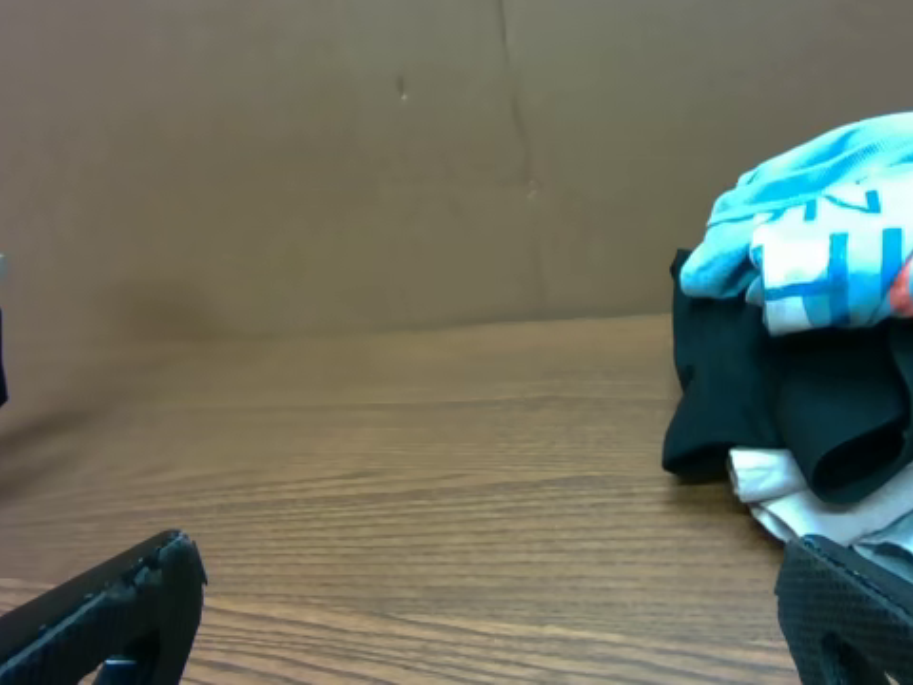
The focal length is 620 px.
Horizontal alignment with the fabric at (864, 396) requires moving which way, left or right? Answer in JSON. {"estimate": "right"}
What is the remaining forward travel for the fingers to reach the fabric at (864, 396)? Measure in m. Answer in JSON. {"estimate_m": 0.170}
